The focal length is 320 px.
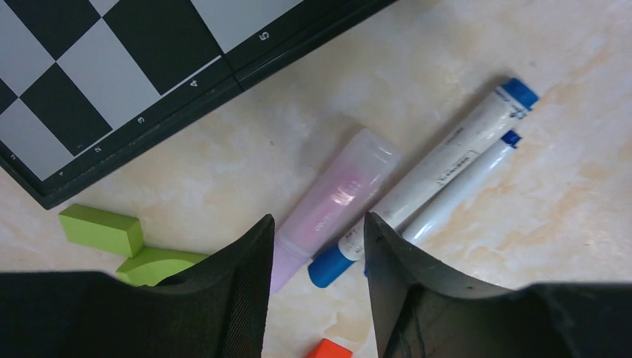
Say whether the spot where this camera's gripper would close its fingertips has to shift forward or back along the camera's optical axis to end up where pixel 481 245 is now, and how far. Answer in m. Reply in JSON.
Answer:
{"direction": "forward", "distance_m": 0.020}

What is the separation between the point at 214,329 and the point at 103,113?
0.434ft

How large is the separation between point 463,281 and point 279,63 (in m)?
0.095

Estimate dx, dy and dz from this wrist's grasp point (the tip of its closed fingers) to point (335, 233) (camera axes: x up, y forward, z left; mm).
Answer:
(-10, 28, -7)

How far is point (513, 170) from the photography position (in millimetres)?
145

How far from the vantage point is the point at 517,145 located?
0.139 meters

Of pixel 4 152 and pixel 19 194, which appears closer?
pixel 4 152

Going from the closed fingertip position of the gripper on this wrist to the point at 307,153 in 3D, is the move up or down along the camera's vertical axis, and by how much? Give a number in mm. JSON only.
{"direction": "up", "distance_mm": 32}

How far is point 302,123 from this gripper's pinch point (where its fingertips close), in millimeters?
47

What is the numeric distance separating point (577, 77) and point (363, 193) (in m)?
0.097

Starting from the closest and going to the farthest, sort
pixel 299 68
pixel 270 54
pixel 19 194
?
pixel 270 54, pixel 299 68, pixel 19 194

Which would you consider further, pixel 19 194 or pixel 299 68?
pixel 19 194

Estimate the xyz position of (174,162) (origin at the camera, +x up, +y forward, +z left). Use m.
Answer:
(0.009, 0.183, 0.084)

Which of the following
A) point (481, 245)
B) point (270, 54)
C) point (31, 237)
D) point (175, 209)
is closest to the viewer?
point (270, 54)

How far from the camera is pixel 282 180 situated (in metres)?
0.174

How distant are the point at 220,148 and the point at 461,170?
0.119 m

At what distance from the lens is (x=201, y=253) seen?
0.712 ft

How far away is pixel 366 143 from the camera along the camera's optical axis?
0.151 m

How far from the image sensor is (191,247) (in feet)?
0.709

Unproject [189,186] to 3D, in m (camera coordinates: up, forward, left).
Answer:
(-0.005, 0.189, 0.078)

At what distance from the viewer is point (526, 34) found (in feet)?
0.389

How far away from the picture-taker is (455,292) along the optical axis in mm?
64

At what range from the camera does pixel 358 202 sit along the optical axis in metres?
0.161

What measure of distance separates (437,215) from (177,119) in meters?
0.127

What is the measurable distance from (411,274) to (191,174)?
0.474 feet

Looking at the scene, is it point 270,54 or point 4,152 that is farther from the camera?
point 4,152

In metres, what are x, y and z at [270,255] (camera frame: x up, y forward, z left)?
(-0.032, 0.133, 0.021)
